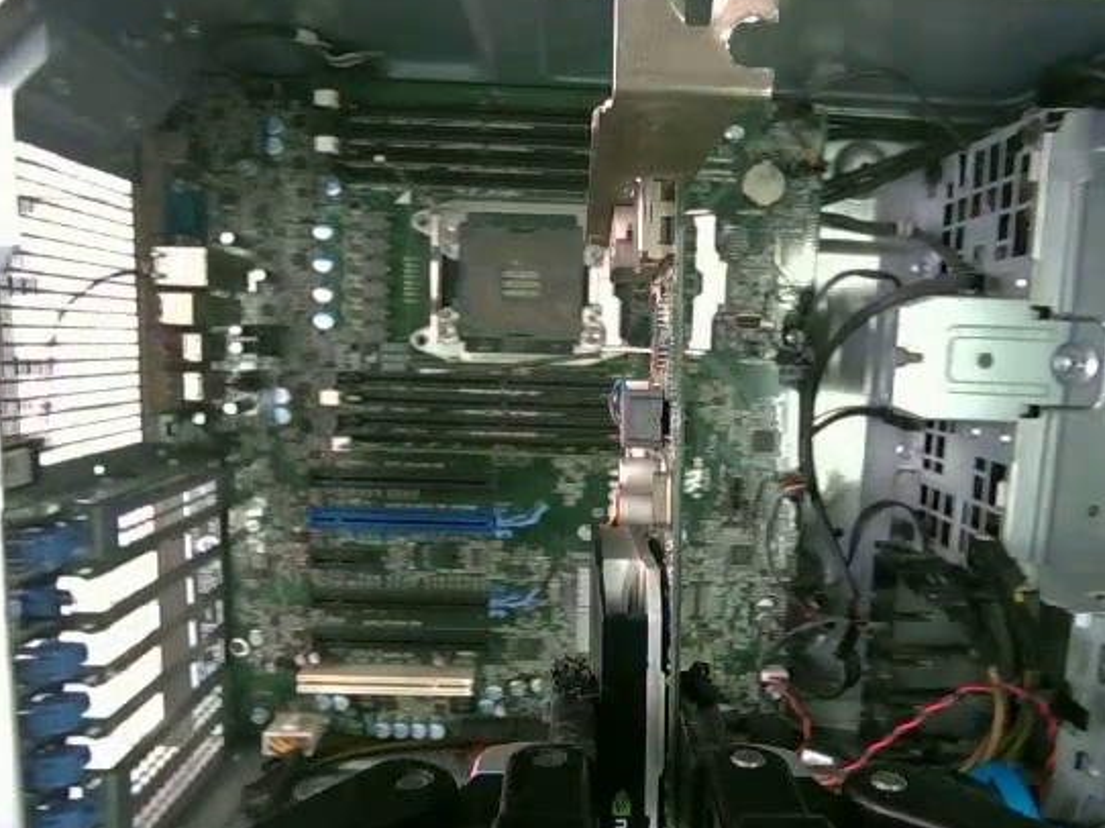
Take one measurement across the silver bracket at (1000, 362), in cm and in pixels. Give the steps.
Actual size ≈ 4.7 cm
Edges: (998, 421), (1003, 301)
Size in pixels = √((1003 − 998)² + (421 − 301)²) = 120 px
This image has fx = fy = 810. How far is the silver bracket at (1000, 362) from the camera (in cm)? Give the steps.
Depth = focal length × actual size ÷ size in pixels = 810 × 4.7 ÷ 120 = 31.7 cm
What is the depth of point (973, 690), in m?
0.311
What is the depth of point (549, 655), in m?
0.410
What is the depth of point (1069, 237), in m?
0.311
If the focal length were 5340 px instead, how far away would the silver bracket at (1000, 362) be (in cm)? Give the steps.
Depth = focal length × actual size ÷ size in pixels = 5340 × 4.7 ÷ 120 = 209.2 cm
